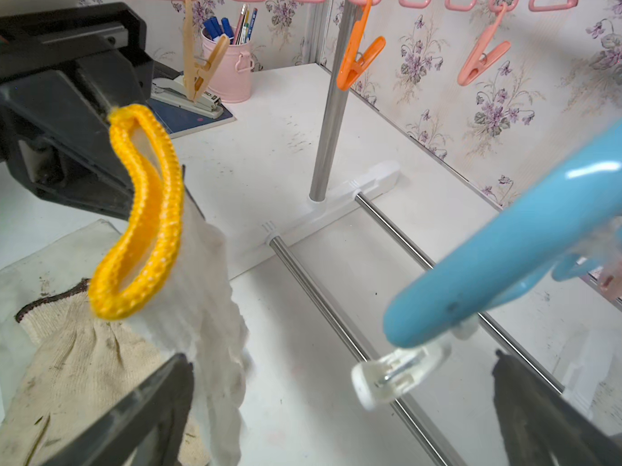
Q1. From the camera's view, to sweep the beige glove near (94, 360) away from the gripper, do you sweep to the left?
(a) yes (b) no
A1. (a) yes

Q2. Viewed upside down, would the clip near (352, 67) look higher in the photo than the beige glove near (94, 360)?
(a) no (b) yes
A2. (a) no

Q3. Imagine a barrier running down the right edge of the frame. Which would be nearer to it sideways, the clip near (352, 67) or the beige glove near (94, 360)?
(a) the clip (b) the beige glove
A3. (a) the clip

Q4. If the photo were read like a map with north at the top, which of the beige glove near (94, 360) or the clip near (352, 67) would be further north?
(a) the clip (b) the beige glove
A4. (a) the clip

